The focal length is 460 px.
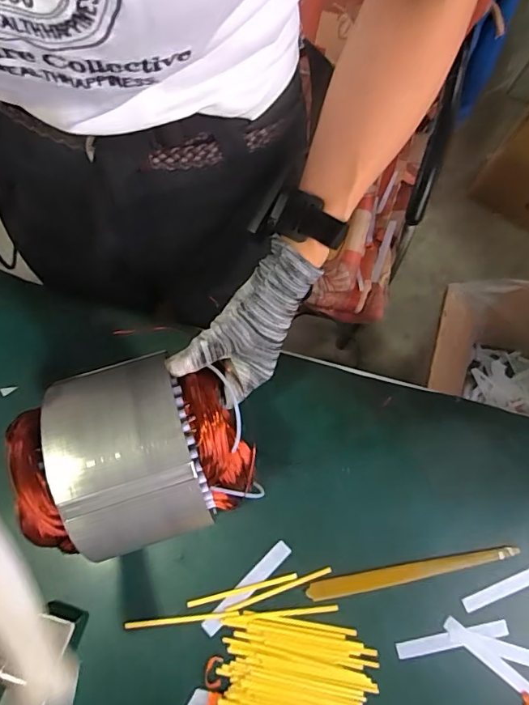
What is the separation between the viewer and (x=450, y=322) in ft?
3.023

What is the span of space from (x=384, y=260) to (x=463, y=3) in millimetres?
498

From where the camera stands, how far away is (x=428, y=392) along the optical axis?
1.668 ft

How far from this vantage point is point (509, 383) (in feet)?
3.511

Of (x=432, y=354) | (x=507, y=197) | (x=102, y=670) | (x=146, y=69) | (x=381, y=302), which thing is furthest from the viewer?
(x=507, y=197)

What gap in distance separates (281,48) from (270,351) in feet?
0.714

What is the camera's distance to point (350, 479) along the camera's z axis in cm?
48.1

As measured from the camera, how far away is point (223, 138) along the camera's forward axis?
34.7 cm

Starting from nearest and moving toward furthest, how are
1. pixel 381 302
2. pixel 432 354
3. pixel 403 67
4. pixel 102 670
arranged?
pixel 403 67 → pixel 102 670 → pixel 381 302 → pixel 432 354

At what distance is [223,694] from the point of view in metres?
0.421

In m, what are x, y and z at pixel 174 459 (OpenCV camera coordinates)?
(-0.066, 0.078, 0.329)

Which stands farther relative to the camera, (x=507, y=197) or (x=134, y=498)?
(x=507, y=197)

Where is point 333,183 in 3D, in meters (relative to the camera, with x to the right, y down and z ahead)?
(0.049, -0.123, 0.334)

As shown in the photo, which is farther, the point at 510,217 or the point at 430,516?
the point at 510,217

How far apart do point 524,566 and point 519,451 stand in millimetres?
113

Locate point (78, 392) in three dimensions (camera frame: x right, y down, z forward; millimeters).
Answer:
(-146, 31, 352)

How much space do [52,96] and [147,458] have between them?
0.234 m

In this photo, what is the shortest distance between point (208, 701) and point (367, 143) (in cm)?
49.4

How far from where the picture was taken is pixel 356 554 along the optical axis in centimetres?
46.1

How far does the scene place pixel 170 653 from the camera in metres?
0.431

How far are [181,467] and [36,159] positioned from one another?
0.270m

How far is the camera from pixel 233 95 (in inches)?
12.20

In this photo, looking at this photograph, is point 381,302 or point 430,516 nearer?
point 430,516
